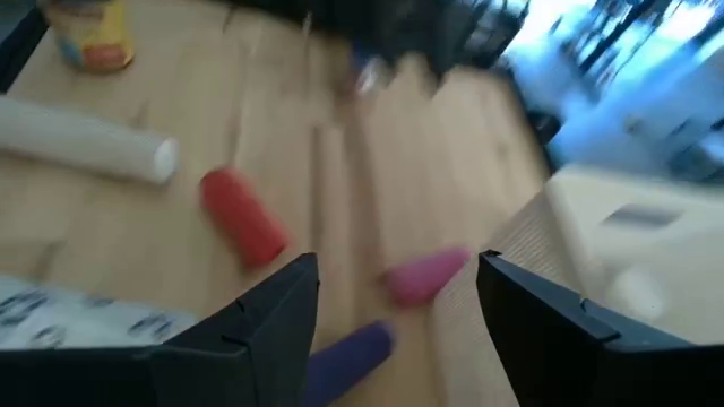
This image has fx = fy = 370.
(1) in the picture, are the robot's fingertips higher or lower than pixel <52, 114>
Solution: In the picture, the robot's fingertips appear lower than pixel <52, 114>.
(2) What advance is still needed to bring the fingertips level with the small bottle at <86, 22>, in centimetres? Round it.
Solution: The gripper's remaining advance to be level with the small bottle at <86, 22> is 32cm.
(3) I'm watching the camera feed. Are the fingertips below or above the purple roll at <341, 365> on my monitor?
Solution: In the picture, the fingertips are above the purple roll at <341, 365>.
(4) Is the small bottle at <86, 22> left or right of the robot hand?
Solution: Relative to my fingers, the small bottle at <86, 22> is on my left.
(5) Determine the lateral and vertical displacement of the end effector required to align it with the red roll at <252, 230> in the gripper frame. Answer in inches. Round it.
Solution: Aligning the claw with the red roll at <252, 230> in the gripper frame takes 5in to the left and 4in down.
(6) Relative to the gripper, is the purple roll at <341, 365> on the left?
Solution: yes
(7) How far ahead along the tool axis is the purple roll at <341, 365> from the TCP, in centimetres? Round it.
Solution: Along the tool axis, the purple roll at <341, 365> sits beyond the tool tip by 15cm.
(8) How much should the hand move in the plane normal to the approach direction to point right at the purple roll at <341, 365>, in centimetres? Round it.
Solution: The sideways and vertical offset from the gripper's axis to the purple roll at <341, 365> is 3cm to the left and 18cm down.
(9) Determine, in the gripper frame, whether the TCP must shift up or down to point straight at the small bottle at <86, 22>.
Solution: To aim directly at the small bottle at <86, 22>, the end effector must shift, in its own frame, up.
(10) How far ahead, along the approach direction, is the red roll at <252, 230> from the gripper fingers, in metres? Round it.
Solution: Only counting the approach direction, the red roll at <252, 230> is forward of the fingertip plane by 0.22m.
